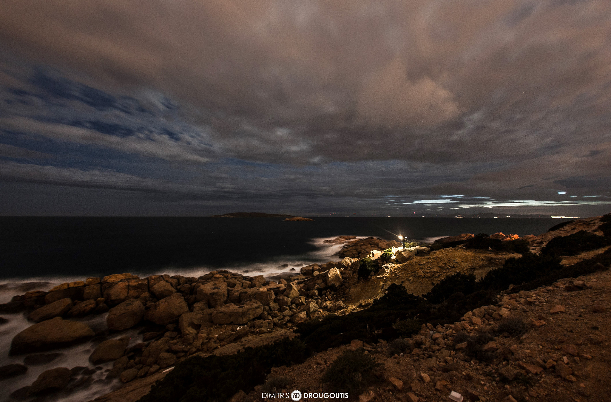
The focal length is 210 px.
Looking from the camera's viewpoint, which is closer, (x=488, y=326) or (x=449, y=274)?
(x=488, y=326)

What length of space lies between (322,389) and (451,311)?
6.31m

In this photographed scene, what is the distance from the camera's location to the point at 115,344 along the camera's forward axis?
13.2m

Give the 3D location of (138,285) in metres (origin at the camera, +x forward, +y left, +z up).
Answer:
(19.89, 15.73, -7.93)

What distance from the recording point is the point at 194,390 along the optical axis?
5750mm

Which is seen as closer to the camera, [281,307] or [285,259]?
[281,307]

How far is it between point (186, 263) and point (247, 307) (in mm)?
28919

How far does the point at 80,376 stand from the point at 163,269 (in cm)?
2559

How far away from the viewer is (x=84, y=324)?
1555 centimetres

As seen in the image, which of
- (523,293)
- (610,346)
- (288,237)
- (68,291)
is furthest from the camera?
(288,237)

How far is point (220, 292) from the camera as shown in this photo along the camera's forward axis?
1814 cm

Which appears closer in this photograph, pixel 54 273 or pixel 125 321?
pixel 125 321

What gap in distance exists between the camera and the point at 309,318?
1510 cm

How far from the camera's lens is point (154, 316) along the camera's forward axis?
16.2 metres

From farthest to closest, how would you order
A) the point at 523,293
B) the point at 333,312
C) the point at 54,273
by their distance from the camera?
1. the point at 54,273
2. the point at 333,312
3. the point at 523,293

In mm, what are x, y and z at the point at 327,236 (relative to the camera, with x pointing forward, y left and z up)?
(79812, -8166, -13235)

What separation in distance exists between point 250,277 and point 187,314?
1282 centimetres

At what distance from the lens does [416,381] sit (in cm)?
522

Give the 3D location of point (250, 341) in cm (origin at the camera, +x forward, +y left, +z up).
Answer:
(1146, 300, -761)

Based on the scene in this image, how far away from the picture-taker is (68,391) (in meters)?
10.9

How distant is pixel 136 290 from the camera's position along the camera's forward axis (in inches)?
772

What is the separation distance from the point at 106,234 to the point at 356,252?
8780 centimetres

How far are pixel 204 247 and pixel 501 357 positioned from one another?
184ft
